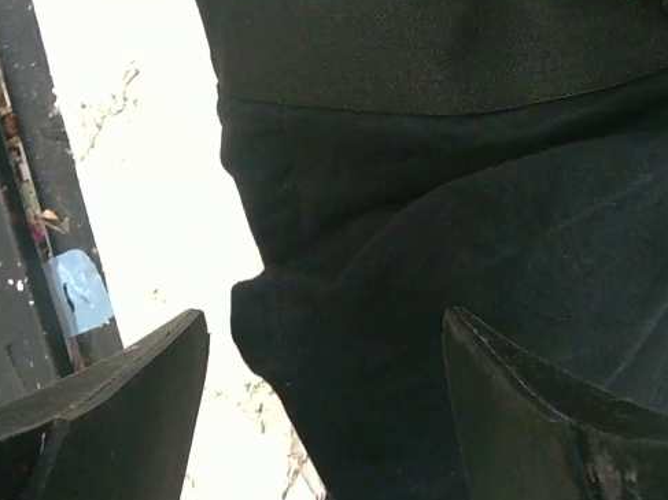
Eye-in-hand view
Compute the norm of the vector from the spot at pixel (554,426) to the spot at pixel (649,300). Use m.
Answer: Approximately 0.102 m.
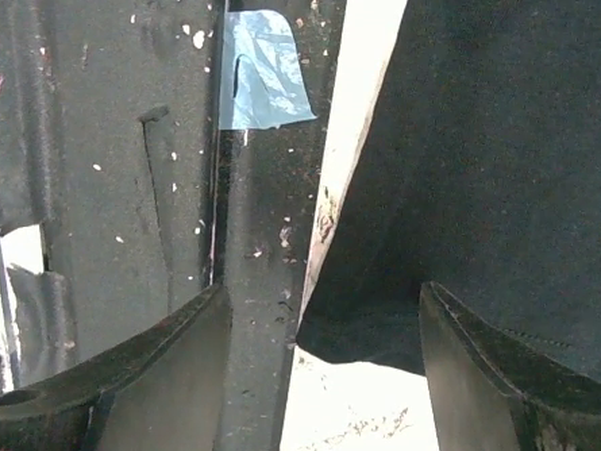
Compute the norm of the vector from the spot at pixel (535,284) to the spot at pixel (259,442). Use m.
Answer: Approximately 0.111 m.
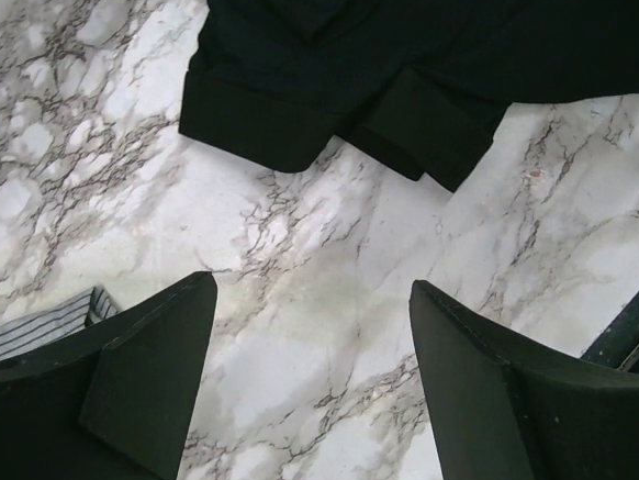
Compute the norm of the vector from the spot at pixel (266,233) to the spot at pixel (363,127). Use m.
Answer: Approximately 0.089 m.
